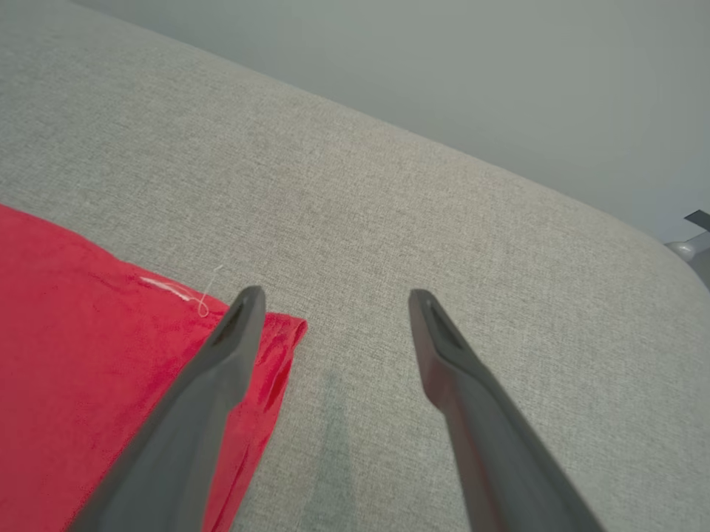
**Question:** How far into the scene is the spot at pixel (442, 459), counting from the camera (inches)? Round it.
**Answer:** 7 in

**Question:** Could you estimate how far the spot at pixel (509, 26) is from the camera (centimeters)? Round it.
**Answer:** 36 cm

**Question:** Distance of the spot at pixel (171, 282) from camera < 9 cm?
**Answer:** no

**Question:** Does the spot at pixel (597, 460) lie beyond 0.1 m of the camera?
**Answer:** yes

